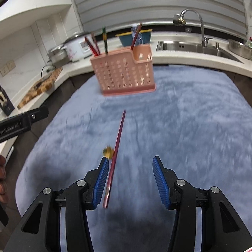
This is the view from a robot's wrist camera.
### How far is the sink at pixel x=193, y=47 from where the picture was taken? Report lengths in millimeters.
718 millimeters

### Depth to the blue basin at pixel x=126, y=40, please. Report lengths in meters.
0.68 meters

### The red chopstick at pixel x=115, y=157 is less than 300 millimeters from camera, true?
yes

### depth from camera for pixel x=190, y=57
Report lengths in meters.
0.43 meters

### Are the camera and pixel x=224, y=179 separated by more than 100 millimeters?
yes

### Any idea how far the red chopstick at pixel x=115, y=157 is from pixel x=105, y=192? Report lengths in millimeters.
71 millimeters

